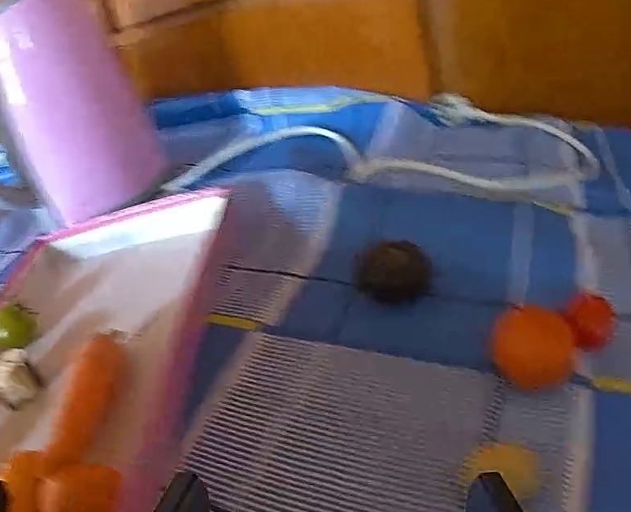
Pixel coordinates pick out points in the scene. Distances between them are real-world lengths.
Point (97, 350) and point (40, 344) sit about 4 inches from each other.
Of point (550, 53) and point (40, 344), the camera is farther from point (550, 53).
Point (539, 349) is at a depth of 8 inches.
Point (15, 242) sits 20 inches from the camera.
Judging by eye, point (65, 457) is 8 inches from the camera.
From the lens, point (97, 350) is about 10 inches away.
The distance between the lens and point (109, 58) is 16 inches.
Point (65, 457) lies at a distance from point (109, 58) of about 14 inches.
